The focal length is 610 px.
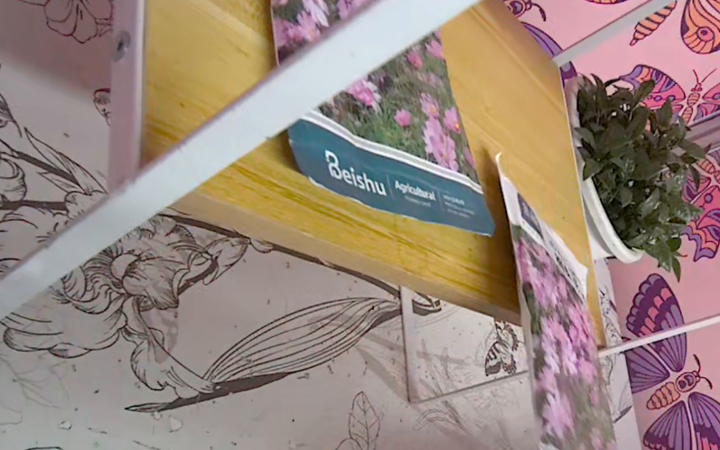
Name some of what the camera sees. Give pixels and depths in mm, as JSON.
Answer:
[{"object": "shelf", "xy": [198, 36], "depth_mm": 200}]

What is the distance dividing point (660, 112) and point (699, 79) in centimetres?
35.9

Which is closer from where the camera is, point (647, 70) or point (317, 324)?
point (317, 324)

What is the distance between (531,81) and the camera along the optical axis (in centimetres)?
37.9

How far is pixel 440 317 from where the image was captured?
1.688 feet

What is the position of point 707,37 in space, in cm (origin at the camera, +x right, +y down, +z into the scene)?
(42.2, -22.0, 70.6)

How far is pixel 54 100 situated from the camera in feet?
1.17

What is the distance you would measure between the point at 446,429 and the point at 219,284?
8.17 inches

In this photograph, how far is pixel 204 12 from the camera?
0.672 ft

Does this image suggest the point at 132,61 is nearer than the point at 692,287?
Yes

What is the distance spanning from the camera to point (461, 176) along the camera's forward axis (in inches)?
10.49

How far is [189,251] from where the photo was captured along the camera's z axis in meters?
0.37

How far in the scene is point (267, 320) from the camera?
1.287ft

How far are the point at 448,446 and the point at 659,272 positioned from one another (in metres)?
0.57

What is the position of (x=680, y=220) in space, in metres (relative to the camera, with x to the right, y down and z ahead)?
(0.272, -0.008, 0.481)

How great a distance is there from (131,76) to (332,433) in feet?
0.88

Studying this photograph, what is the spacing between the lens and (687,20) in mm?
685

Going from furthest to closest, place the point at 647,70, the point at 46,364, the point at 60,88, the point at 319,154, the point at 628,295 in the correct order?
the point at 628,295 → the point at 647,70 → the point at 60,88 → the point at 46,364 → the point at 319,154
